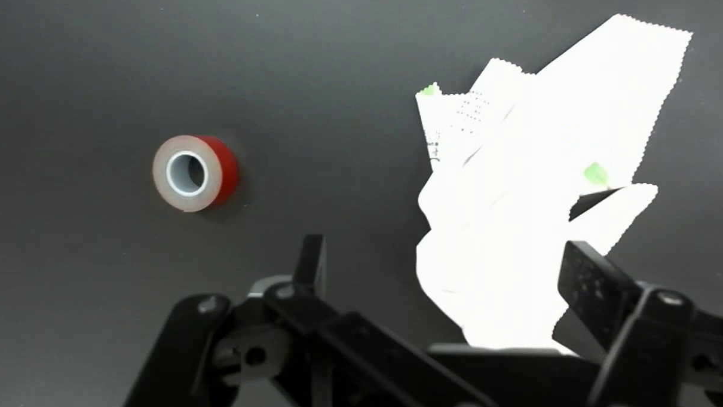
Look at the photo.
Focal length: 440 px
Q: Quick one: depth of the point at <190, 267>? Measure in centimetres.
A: Somewhere near 33.7 cm.
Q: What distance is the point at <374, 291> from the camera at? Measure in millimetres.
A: That's 314 mm.
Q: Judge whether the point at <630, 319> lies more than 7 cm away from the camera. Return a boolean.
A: true
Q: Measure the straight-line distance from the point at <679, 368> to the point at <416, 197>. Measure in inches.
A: Straight line: 8.6 in.
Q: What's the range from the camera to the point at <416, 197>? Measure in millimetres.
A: I'd estimate 298 mm.
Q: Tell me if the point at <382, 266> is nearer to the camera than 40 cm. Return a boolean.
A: true
